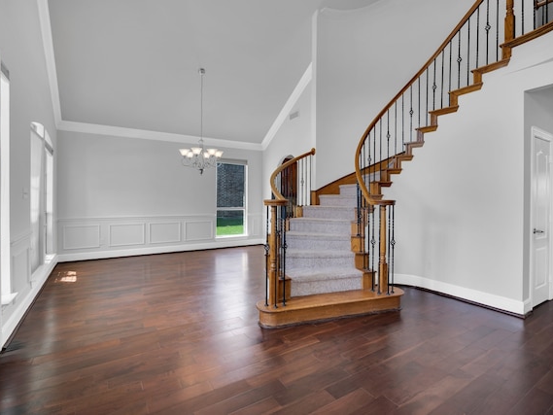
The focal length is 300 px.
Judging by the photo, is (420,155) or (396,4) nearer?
(420,155)

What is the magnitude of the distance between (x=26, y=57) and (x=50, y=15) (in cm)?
118

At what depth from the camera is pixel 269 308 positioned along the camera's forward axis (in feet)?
9.44

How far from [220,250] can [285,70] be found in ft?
14.1

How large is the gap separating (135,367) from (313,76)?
5014 millimetres

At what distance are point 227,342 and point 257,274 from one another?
2320mm

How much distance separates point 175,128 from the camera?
673cm

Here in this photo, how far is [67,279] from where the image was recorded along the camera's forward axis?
4.51 metres

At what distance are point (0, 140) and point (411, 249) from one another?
15.4ft

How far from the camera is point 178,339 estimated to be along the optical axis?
2.58 m

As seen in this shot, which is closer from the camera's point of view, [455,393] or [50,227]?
[455,393]

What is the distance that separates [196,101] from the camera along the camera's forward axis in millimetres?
6046

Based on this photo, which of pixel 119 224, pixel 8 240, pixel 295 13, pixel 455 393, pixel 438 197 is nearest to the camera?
pixel 455 393

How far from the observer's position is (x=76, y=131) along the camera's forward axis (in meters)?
5.91

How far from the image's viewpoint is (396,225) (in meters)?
4.26

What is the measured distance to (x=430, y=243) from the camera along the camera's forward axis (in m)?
4.02

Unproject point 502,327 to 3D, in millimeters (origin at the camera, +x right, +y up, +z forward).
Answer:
(2183, -1154, 2905)

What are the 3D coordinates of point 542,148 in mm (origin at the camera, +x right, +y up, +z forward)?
(3048, 680, 3460)

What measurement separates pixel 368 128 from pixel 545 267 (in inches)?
108

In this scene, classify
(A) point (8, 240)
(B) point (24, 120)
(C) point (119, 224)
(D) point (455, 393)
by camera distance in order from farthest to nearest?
(C) point (119, 224) > (B) point (24, 120) > (A) point (8, 240) > (D) point (455, 393)

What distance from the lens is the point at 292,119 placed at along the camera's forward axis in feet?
22.1

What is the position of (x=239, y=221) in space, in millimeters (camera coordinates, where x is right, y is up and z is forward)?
(-1013, -370, 8016)

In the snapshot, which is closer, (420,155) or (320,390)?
(320,390)
